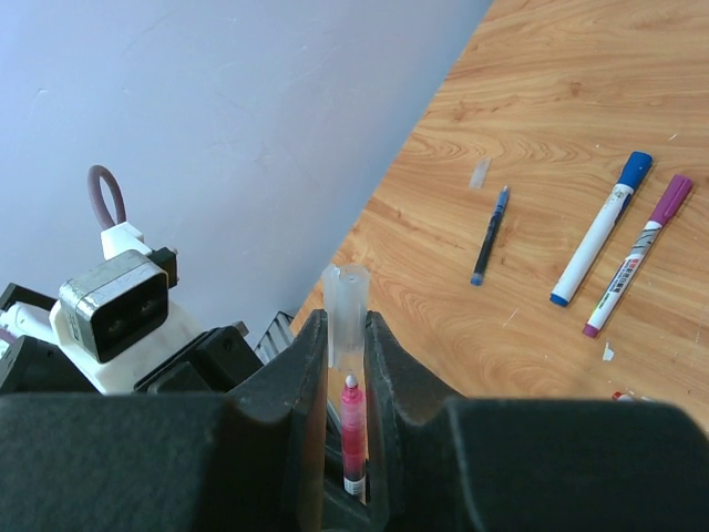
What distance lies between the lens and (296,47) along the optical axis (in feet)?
2.209

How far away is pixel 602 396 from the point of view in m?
0.305

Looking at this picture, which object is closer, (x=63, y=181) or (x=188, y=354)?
(x=188, y=354)

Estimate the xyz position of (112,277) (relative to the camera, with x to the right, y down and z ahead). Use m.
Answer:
(-0.108, 0.006, 0.194)

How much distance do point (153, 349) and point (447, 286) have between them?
337 mm

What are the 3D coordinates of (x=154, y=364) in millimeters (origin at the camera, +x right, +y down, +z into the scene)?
(-101, 52, 221)

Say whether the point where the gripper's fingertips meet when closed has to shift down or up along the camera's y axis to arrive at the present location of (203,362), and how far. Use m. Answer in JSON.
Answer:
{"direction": "down", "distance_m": 0.032}

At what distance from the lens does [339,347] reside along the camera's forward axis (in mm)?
147

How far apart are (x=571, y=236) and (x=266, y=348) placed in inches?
21.71

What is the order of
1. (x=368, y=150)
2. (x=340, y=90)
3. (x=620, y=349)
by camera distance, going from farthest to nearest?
(x=368, y=150) → (x=340, y=90) → (x=620, y=349)

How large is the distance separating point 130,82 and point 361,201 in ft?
1.337

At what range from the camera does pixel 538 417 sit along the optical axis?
33 mm

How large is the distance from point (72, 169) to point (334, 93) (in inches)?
16.28

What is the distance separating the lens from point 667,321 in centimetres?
29.5

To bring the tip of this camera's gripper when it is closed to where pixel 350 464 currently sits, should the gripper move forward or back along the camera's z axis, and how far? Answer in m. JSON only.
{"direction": "forward", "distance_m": 0.029}

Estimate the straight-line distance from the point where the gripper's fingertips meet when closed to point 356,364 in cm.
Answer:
1.8

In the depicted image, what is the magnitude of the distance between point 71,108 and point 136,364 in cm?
54.1

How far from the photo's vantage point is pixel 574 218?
1.290 feet

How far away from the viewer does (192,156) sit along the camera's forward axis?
66.9 cm

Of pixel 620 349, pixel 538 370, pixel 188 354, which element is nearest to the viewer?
pixel 188 354

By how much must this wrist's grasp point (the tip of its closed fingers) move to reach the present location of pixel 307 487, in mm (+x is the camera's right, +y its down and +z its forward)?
(-1, 17, -80)

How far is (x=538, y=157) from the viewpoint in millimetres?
464

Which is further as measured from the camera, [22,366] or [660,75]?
[660,75]

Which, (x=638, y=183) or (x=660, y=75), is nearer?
(x=638, y=183)

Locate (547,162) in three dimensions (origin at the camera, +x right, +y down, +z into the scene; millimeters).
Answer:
(206, -106, 450)

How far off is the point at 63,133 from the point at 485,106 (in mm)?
589

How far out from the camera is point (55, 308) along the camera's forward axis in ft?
0.645
